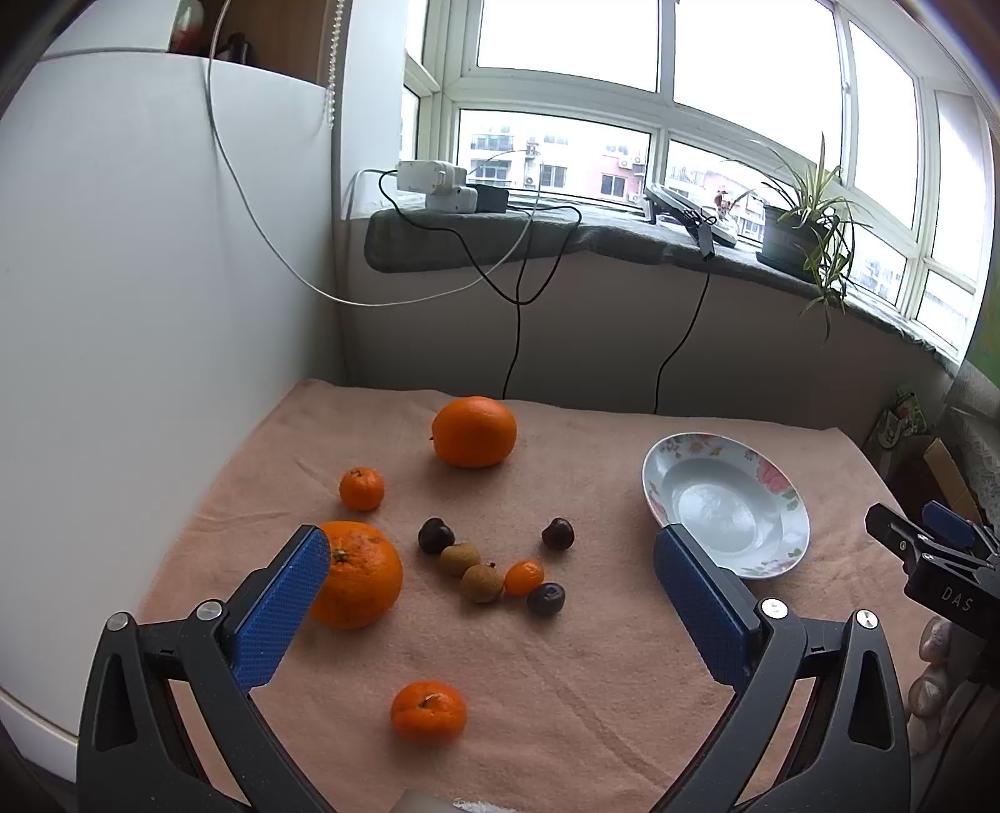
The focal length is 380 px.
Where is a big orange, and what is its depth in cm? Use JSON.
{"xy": [473, 431], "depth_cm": 32.3}
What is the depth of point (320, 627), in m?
0.205
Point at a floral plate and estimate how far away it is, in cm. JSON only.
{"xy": [774, 481], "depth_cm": 30.7}
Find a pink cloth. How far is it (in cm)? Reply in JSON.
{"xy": [562, 688], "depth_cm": 18.5}
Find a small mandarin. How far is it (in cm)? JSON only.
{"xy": [362, 488], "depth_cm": 28.6}
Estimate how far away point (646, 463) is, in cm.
31.6
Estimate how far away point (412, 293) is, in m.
0.517
